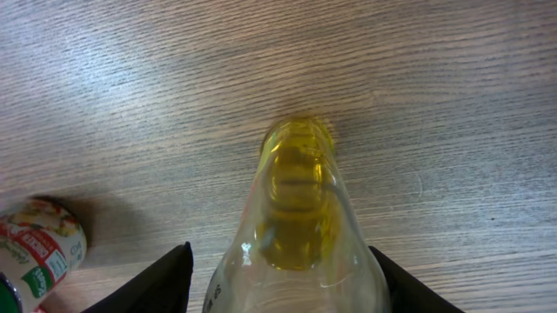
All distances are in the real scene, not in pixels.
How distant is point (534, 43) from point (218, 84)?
175 millimeters
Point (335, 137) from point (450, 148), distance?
71 millimeters
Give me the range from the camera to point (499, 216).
187 millimeters
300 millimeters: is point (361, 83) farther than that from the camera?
No
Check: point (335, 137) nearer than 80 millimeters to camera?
No
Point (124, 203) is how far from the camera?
205 millimeters
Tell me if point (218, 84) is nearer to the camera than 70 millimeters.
No
